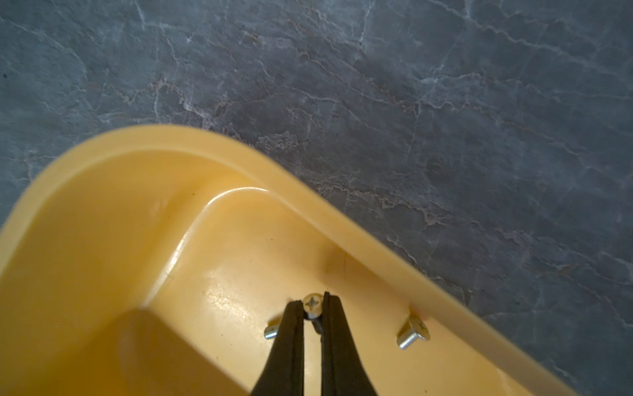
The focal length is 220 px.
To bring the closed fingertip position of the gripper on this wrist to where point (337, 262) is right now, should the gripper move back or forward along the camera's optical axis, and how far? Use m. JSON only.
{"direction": "forward", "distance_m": 0.020}

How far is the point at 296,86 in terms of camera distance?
4.47 inches

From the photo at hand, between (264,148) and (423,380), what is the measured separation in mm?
141

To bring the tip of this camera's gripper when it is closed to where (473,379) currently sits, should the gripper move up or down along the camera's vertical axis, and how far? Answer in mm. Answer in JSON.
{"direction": "down", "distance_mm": 40}

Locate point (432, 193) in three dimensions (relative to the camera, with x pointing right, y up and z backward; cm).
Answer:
(6.1, -0.1, -11.2)

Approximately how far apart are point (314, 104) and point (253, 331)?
11.8 cm

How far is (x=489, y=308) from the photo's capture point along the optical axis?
11.3 cm

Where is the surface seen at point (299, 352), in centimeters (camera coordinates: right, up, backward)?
(-0.4, -4.9, -7.3)

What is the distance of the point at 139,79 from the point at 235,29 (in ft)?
0.19

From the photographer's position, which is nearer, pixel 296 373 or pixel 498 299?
pixel 296 373

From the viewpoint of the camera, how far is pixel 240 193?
0.381 feet

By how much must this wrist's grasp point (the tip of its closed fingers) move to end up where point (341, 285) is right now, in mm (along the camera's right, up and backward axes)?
(15, 5, -21)

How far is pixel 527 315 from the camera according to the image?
112 mm

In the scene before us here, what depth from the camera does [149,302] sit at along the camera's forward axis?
0.402 feet

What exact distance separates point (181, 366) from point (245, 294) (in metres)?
0.05

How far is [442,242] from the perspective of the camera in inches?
4.43

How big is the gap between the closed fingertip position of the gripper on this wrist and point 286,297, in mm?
28

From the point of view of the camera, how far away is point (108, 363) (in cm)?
11.4

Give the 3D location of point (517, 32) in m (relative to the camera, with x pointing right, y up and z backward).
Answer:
(0.098, 0.071, -0.106)

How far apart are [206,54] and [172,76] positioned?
0.02 meters

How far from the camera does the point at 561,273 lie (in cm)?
11.0

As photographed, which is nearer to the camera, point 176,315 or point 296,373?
point 296,373

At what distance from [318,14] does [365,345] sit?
0.16 m

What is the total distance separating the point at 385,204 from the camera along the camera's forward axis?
11.3 centimetres
